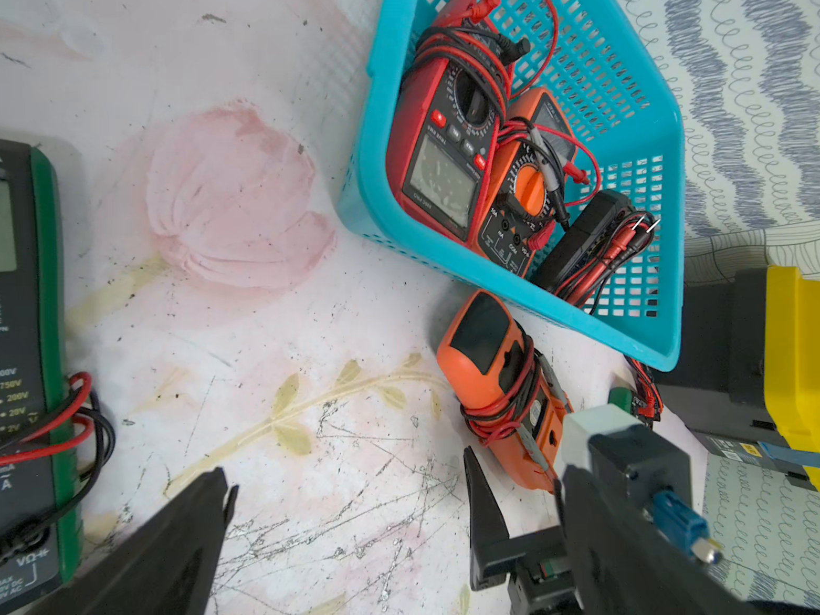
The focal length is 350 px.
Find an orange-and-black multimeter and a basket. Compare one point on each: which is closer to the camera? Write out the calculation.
Orange-and-black multimeter: pixel (514, 403), depth: about 27.3 cm
Basket: pixel (602, 77), depth: about 34.2 cm
Depths: 27.3 < 34.2
Answer: orange-and-black multimeter
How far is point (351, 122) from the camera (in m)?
0.263
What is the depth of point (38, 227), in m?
0.144
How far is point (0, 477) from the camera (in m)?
0.129
